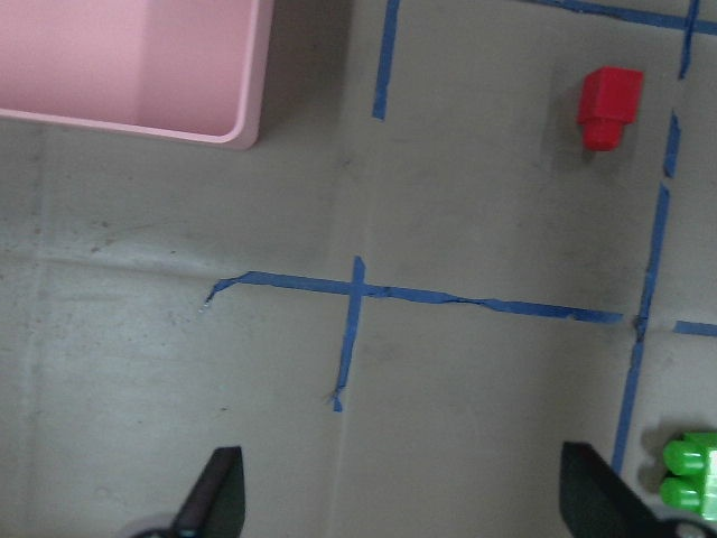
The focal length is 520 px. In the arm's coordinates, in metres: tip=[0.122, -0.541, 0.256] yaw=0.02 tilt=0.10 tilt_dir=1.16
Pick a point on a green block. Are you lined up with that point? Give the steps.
Green block: at (688, 488)
Where the gripper would land: (363, 333)
Offset right in the image ≈ 0.260 m
Offset up in the image ≈ -0.130 m
Image right, in the arm's axes = (cos(yaw), sin(yaw)) = (cos(0.02), sin(0.02)) = (1.000, 0.020)
Image up, in the arm's axes = (-sin(yaw), cos(yaw)) = (-0.020, 1.000)
Move = offset right × image right + offset up × image up = 0.260 × (1.000, 0.020) + (-0.130) × (-0.020, 1.000) = (0.263, -0.125) m
New position = tip + move = (0.122, -0.541) + (0.263, -0.125) = (0.385, -0.666) m
Length of the move = √(0.263² + (-0.125)²) = 0.291 m
Lined up (within 0.02 m)? 0.291 ≥ 0.02, so no
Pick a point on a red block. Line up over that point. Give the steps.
Red block: at (611, 89)
Where the gripper would land: (363, 333)
Offset right in the image ≈ 0.183 m
Offset up in the image ≈ 0.181 m
Image right, in the arm's axes = (cos(yaw), sin(yaw)) = (cos(0.02), sin(0.02)) = (1.000, 0.020)
Image up, in the arm's axes = (-sin(yaw), cos(yaw)) = (-0.020, 1.000)
Move = offset right × image right + offset up × image up = 0.183 × (1.000, 0.020) + 0.181 × (-0.020, 1.000) = (0.179, 0.185) m
New position = tip + move = (0.122, -0.541) + (0.179, 0.185) = (0.301, -0.356) m
Length of the move = √(0.179² + 0.185²) = 0.257 m
Lined up already (within 0.02 m)? 0.257 ≥ 0.02, so no
